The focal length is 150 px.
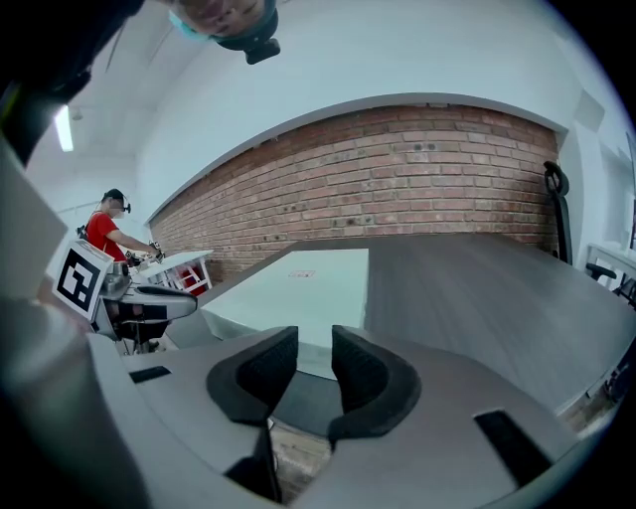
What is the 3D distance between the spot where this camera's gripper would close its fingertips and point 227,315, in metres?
0.148

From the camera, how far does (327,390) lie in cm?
13.0

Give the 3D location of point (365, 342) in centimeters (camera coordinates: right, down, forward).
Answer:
(2.8, 5.2, 7.5)

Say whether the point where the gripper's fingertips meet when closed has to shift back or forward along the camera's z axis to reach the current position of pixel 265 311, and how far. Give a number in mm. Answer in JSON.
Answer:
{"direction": "forward", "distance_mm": 83}

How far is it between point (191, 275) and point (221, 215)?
0.580m

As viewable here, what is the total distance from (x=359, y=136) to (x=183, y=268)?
1624 millimetres

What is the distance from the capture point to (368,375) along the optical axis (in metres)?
0.062

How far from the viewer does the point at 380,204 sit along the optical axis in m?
0.719

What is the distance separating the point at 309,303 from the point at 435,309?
218mm

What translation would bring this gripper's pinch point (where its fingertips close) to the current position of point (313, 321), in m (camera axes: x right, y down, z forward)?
(0.004, 0.029, 0.056)

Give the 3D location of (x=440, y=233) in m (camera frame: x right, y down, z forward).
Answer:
(0.640, -0.090, 0.639)

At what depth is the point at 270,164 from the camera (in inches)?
34.31

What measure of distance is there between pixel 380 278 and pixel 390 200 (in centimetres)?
52.1

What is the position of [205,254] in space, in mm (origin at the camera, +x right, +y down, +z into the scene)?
(-929, 37, 1096)

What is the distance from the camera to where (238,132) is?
0.740 metres

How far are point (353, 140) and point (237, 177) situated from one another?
33.73 inches

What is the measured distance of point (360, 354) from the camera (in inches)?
2.75

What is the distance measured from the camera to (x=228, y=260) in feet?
4.259

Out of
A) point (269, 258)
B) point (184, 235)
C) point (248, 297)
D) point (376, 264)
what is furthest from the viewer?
point (184, 235)

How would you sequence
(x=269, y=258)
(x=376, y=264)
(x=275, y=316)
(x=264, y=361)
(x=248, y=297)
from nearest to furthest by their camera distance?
1. (x=264, y=361)
2. (x=275, y=316)
3. (x=248, y=297)
4. (x=376, y=264)
5. (x=269, y=258)

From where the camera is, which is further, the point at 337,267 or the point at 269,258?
the point at 269,258

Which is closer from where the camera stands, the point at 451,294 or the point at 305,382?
the point at 305,382

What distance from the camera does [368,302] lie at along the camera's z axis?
0.272 meters

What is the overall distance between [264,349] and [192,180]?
1.659m

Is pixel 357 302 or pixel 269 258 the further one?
pixel 269 258

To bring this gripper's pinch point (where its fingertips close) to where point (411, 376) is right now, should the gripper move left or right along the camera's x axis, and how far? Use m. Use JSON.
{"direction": "right", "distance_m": 0.045}

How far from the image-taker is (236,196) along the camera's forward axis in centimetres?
104.8
